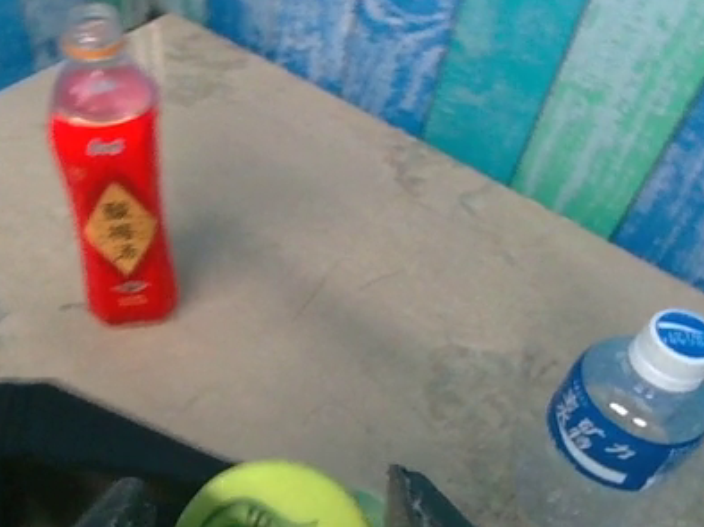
Question: From which side of the photo should a sideways-moving cover start so that the red bottle seen at x=102, y=120 stays visible longer than the cap seen at x=678, y=349, right or left?
Answer: Right

Question: Suppose the cap seen at x=678, y=349 slid a tiny bit right within the picture. Would its on-screen distance from the red bottle seen at x=102, y=120 grow?
Answer: Yes

Question: If you rotated this photo by 180 degrees, would the red bottle seen at x=102, y=120 be the lower of the two, compared with the cap seen at x=678, y=349?
Answer: Yes

